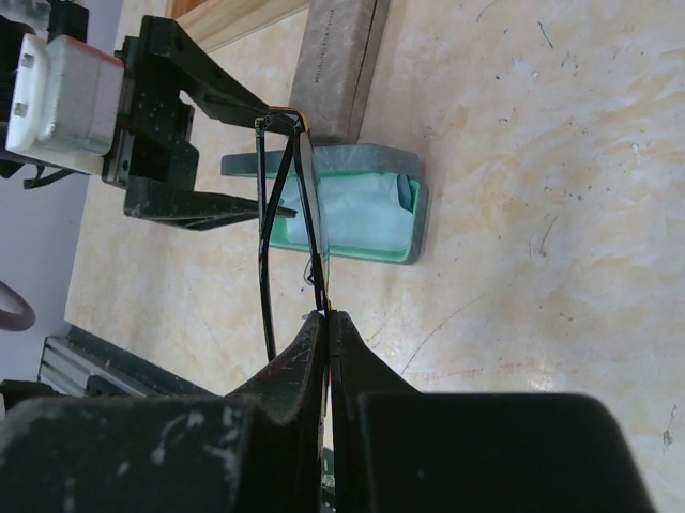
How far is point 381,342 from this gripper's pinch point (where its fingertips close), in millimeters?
192

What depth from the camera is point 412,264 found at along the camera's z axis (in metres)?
0.32

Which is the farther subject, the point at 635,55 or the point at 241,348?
the point at 241,348

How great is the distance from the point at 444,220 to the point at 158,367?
41.0cm

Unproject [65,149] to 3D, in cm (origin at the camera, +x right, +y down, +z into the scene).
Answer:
(-11.7, -4.7, 17.6)

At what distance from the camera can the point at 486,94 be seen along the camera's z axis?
12.04 inches

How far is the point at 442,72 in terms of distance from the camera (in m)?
0.33

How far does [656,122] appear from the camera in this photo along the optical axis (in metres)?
0.24

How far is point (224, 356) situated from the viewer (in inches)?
17.54

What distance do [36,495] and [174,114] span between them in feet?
0.86

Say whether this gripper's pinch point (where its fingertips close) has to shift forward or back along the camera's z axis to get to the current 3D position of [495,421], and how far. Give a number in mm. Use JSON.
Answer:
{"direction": "back", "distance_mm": 116}

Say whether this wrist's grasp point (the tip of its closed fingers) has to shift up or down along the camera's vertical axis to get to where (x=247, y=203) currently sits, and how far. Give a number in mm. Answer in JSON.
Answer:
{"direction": "up", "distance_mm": 58}

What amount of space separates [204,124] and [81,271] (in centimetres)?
36.6

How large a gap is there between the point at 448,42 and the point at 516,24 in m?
0.05

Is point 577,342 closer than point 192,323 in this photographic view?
Yes

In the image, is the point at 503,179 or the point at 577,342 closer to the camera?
the point at 577,342

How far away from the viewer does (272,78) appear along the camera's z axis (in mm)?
457

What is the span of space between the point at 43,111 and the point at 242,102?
0.413 ft

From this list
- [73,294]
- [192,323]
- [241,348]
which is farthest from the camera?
[73,294]

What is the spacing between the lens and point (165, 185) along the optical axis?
0.757ft

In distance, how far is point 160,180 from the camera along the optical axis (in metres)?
0.27

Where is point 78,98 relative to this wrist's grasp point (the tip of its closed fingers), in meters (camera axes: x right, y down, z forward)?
(-0.101, -0.084, 0.015)

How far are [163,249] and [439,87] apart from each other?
0.40 metres

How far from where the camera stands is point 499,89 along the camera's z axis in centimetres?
30.1

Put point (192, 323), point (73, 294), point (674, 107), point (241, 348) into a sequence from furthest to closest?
point (73, 294) > point (192, 323) > point (241, 348) > point (674, 107)

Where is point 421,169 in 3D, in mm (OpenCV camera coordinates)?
(62, -72, 331)

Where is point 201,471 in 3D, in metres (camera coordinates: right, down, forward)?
(-0.010, 0.015, 0.030)
